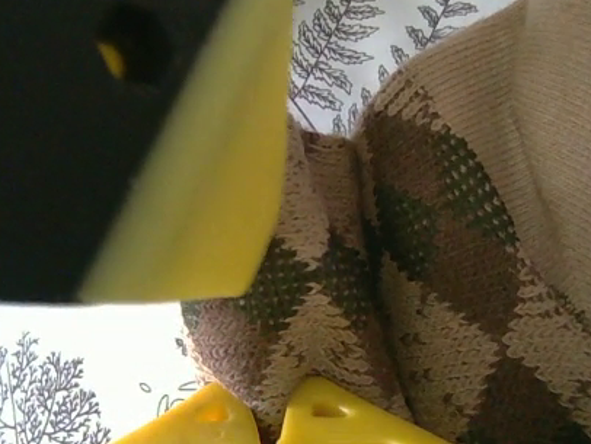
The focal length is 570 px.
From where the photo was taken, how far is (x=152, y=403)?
123 millimetres

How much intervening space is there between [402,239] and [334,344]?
0.83 inches

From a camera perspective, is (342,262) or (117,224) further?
(342,262)

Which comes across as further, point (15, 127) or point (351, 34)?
point (351, 34)

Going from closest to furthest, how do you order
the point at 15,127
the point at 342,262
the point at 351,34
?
the point at 15,127 → the point at 342,262 → the point at 351,34

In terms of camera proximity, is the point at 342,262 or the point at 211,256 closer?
the point at 211,256

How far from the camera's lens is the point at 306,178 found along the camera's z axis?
8.1 centimetres

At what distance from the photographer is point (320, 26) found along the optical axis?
0.411 feet

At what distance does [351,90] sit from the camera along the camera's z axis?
121 millimetres

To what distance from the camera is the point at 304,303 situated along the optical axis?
7.9 cm

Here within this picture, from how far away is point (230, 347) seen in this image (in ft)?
0.258

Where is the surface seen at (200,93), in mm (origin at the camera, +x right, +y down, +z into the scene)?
(-7, -9, 41)

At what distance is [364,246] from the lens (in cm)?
9.6

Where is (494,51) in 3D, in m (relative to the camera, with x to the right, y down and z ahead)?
(0.031, -0.026, 0.089)

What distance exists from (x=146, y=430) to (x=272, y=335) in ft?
0.068

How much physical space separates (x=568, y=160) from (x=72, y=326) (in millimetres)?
109

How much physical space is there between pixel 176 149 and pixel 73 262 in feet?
0.036

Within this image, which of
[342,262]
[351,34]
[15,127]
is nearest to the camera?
[15,127]

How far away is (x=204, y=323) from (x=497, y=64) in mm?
59

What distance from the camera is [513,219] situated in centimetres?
8.8

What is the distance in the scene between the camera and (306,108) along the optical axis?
0.404 feet

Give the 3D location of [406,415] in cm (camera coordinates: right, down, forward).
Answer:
(1.8, 3.1, 9.3)
